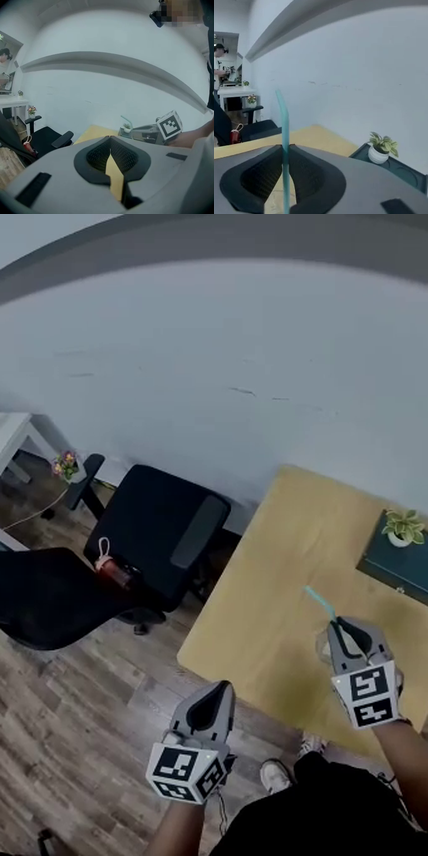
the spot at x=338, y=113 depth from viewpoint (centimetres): 52.5
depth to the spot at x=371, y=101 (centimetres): 41.7
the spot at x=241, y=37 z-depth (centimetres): 146.7
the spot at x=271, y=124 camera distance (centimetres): 100.7
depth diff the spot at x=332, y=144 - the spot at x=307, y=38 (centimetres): -12.5
